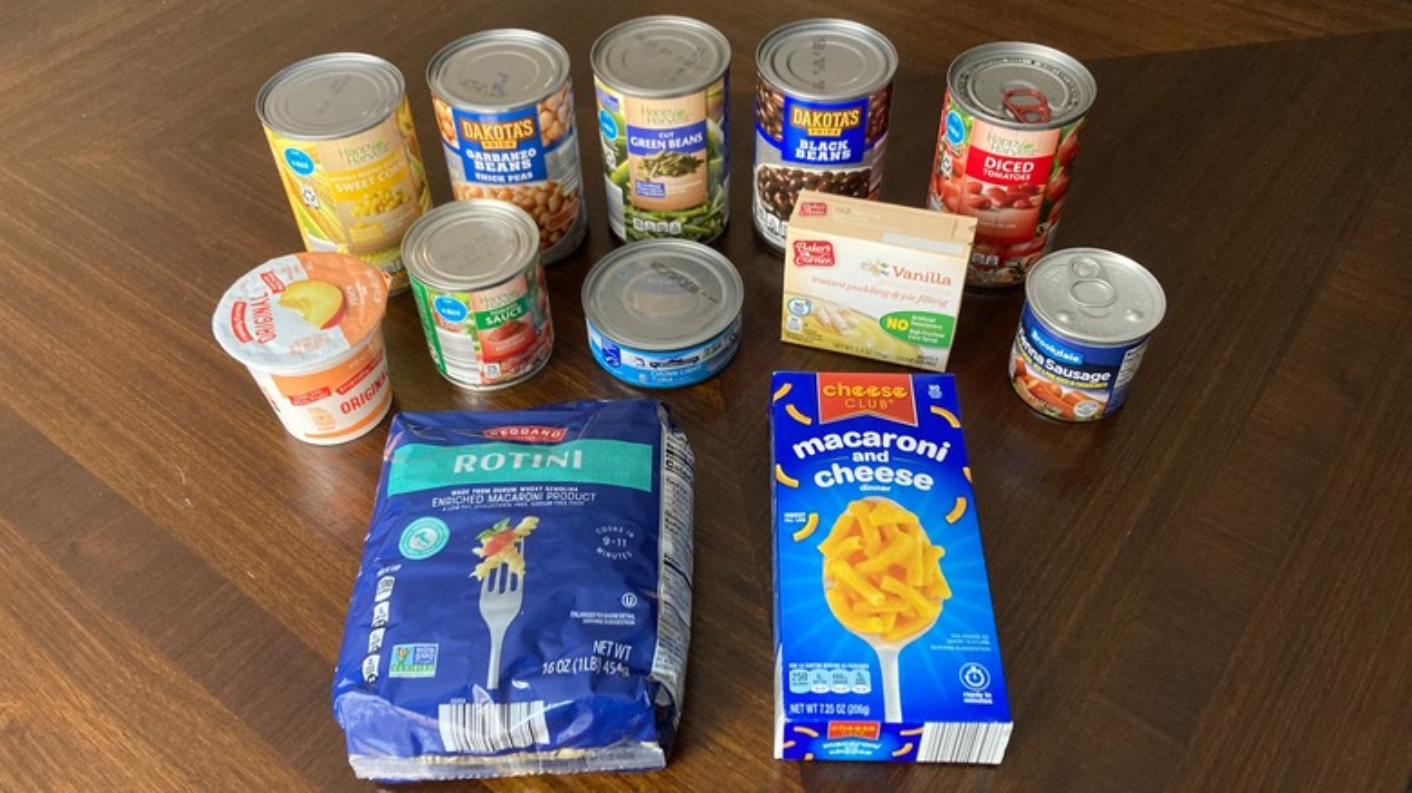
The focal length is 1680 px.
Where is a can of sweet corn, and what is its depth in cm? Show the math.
Location: (348, 156)
Opposite edges: (314, 58), (393, 290)
Apparent span = √((393 − 314)² + (290 − 58)²) = 245 px
Physical span ≈ 12.3 cm
Distance from the camera = focal length × physical span ÷ apparent span = 1680 × 12.3 ÷ 245 = 84.3 cm
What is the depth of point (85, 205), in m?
0.95
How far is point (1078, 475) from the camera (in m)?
0.80
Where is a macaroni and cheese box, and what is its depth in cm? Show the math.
Location: (878, 576)
Opposite edges: (853, 373), (904, 761)
Apparent span = √((904 − 853)² + (761 − 373)²) = 391 px
Physical span ≈ 16.8 cm
Distance from the camera = focal length × physical span ÷ apparent span = 1680 × 16.8 ÷ 391 = 72.2 cm
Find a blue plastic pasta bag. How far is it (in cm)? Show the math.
Location: (522, 596)
Opposite edges: (417, 777), (630, 401)
Apparent span = √((630 − 417)² + (777 − 401)²) = 432 px
Physical span ≈ 18.4 cm
Distance from the camera = focal length × physical span ÷ apparent span = 1680 × 18.4 ÷ 432 = 71.6 cm
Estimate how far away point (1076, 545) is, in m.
0.77
